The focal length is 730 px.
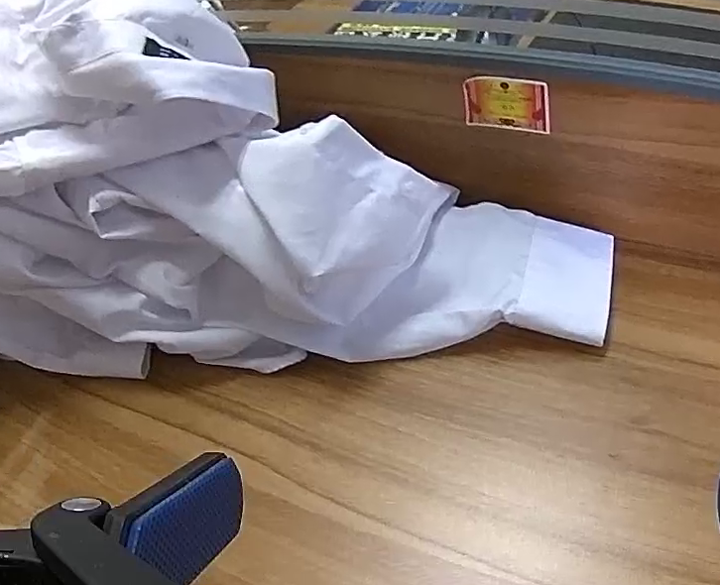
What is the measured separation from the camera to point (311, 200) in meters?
0.467

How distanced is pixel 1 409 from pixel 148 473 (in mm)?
157

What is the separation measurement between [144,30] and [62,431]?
28.2 cm

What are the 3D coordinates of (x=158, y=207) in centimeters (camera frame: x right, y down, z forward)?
(-14.3, -5.9, 51.5)

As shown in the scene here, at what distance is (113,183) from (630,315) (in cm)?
36.9

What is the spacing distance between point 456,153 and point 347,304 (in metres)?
0.139

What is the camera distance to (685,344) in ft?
1.412

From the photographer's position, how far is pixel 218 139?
0.513m

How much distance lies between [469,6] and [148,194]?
254 mm

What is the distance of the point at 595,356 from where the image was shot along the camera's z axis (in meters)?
0.440

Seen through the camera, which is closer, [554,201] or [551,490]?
[551,490]

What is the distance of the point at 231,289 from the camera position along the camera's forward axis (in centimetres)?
52.8

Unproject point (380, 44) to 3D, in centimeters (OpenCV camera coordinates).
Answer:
(1.1, -17.4, 50.8)

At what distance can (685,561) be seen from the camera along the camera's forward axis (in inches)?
12.99

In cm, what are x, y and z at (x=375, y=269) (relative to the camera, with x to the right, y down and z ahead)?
(1.0, -1.5, 47.4)

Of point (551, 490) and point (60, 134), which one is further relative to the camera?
point (60, 134)

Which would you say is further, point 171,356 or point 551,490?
point 171,356

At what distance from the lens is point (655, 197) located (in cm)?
45.4

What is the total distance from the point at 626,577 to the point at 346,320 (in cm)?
22.9

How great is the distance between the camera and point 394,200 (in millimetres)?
486

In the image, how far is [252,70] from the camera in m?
0.504
